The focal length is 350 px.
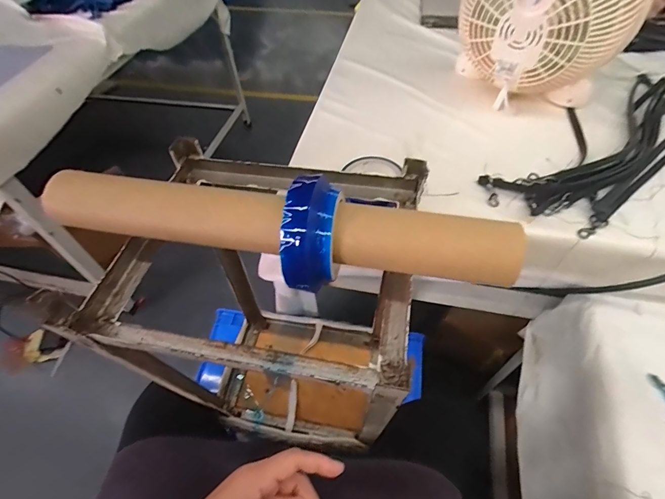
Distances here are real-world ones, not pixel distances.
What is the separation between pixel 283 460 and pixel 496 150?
0.552 metres

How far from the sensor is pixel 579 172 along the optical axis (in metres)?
0.521

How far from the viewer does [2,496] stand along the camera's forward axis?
1.513m

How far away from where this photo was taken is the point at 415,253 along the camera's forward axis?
1.126 feet

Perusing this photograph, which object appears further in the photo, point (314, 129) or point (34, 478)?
point (34, 478)

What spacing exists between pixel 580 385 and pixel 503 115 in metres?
0.476

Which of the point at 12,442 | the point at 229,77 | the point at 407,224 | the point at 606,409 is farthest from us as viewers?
the point at 229,77

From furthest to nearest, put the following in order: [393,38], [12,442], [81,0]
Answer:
[12,442], [81,0], [393,38]

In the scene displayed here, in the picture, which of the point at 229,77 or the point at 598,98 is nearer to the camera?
the point at 598,98

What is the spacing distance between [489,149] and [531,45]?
0.541 ft

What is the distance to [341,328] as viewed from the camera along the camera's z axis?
839mm

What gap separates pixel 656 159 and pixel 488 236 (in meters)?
0.481

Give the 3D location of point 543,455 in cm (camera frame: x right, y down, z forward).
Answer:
(36.0, 35.0, 60.0)

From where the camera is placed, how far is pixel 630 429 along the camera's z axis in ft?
1.431

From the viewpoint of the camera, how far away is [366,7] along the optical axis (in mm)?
955

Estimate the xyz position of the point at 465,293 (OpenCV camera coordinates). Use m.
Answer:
(0.258, 0.086, 0.684)

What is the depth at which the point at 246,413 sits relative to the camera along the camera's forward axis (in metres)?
0.742

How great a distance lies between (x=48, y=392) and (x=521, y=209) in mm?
1748

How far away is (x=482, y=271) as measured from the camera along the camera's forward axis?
1.091 ft

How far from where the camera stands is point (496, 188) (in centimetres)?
52.4

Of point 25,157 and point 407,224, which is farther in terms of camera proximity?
point 25,157

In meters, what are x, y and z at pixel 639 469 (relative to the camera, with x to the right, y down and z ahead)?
(0.357, 0.256, 0.410)

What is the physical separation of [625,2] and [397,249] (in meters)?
0.515
